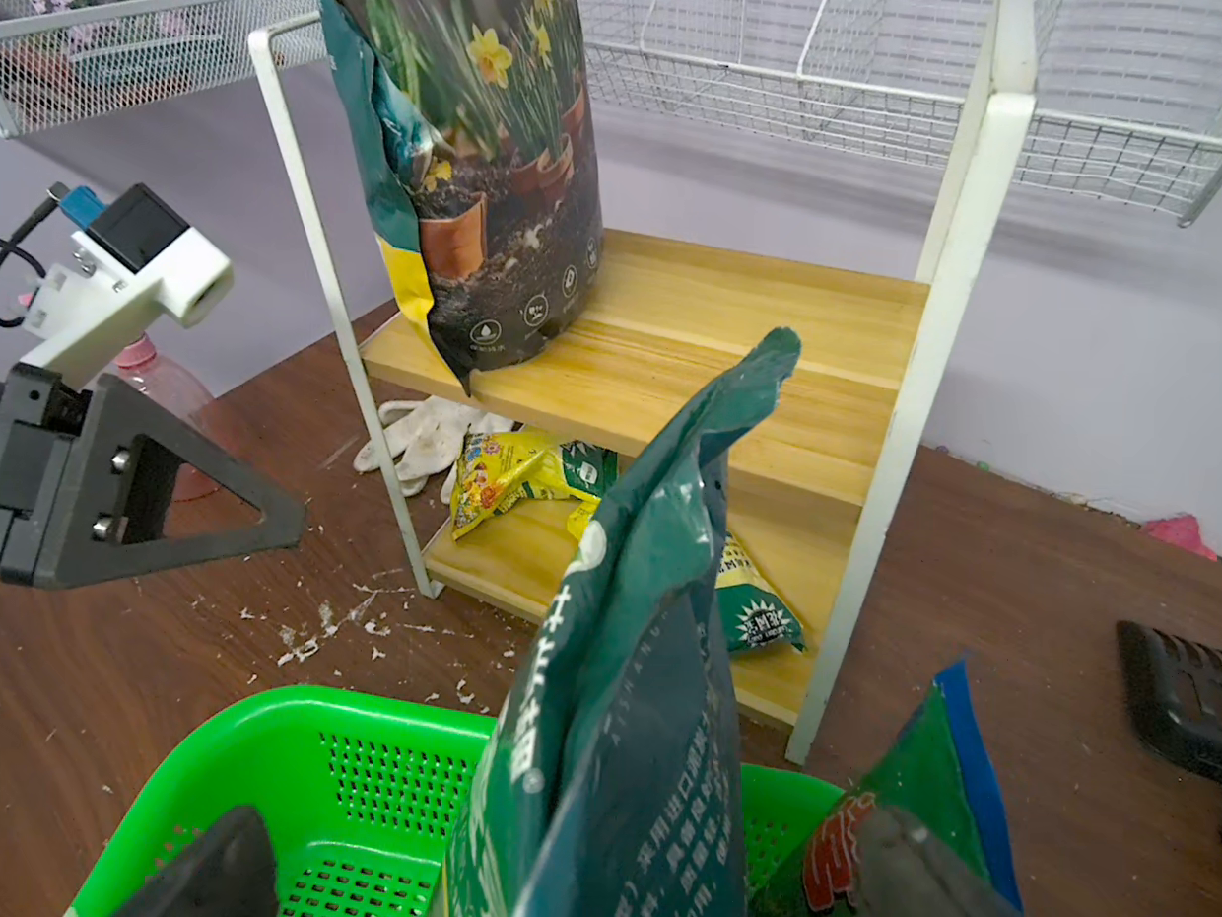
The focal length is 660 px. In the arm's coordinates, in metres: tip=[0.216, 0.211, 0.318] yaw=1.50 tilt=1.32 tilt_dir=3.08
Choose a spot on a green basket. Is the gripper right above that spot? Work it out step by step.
Green basket: at (354, 770)
Where the gripper would land: below the picture
Gap right in the picture ≈ -0.124 m
Gap up in the picture ≈ 0.138 m
Picture right, in the arm's axes = (cos(yaw), sin(yaw)) = (cos(1.50), sin(1.50)) = (0.071, 0.997)
Picture up, in the arm's axes = (-sin(yaw), cos(yaw)) = (-0.997, 0.071)
Move = gap right · picture right + gap up · picture up = -0.124 · (0.071, 0.997) + 0.138 · (-0.997, 0.071) = (-0.146, -0.114) m
New position = tip + move = (0.216, 0.211) + (-0.146, -0.114) = (0.070, 0.097) m
Length of the move = √((-0.146)² + (-0.114)²) = 0.185 m
Lined up (within 0.02 m)? 0.185 ≥ 0.02, so no
